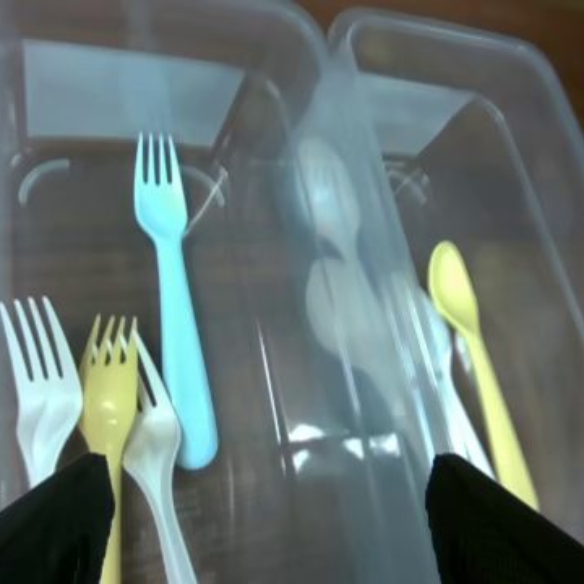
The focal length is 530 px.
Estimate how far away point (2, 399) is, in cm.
21.2
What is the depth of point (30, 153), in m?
0.25
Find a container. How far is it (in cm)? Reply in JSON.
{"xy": [333, 179], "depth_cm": 24.0}
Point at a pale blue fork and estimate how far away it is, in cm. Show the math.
Position in the image: (161, 205)
Opposite edges: (150, 135), (197, 468)
Apparent span = √((197 - 150)² + (468 - 135)²) = 336 px
Actual span ≈ 16.3 cm
Depth = focal length × actual span / apparent span = 530 × 16.3 / 336 = 25.7 cm
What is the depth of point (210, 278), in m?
0.26
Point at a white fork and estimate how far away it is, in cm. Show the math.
Position in the image: (49, 390)
Opposite edges: (19, 394), (78, 385)
Apparent span = √((78 - 19)² + (394 - 385)²) = 60 px
Actual span ≈ 2.2 cm
Depth = focal length × actual span / apparent span = 530 × 2.2 / 60 = 19.4 cm
